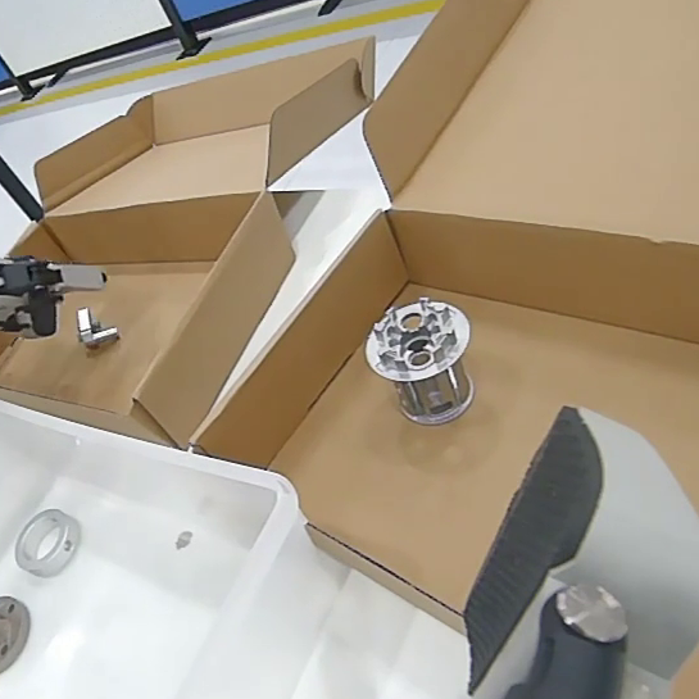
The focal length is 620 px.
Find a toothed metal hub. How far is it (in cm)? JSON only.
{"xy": [416, 348], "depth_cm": 33.2}
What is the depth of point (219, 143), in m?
0.65
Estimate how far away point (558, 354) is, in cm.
35.2
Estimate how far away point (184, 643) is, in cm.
35.8
